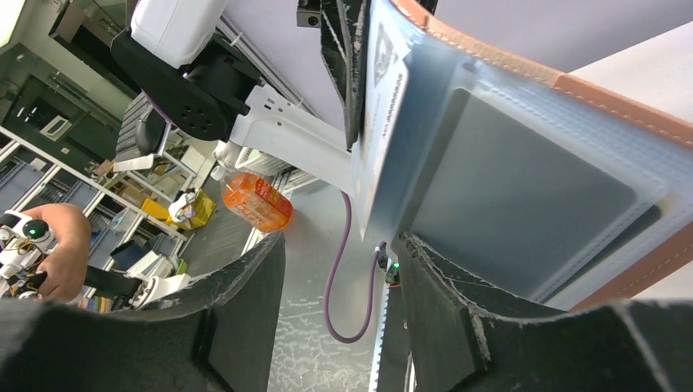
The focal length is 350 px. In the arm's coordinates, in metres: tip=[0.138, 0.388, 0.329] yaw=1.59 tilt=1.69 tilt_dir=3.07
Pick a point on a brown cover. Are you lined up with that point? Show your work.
Brown cover: at (655, 265)
Going straight down, the gripper lands: below the image
Offset right in the image ≈ 0.093 m
Offset up in the image ≈ -0.034 m (measured in the arm's xy plane; from this camera angle, the point appears above the landing spot)
Image right, in the arm's axes = (cos(yaw), sin(yaw)) = (cos(1.59), sin(1.59)) = (-0.019, 1.000)
Image up, in the arm's axes = (-sin(yaw), cos(yaw)) = (-1.000, -0.019)
Move = offset right × image right + offset up × image up = 0.093 × (-0.019, 1.000) + (-0.034) × (-1.000, -0.019) = (0.032, 0.094) m
Target = tip + move = (0.138, 0.388) + (0.032, 0.094) = (0.170, 0.482) m
Length of the move = √(0.032² + 0.094²) = 0.099 m
Lined up (within 0.02 m)? 0.099 ≥ 0.02, so no
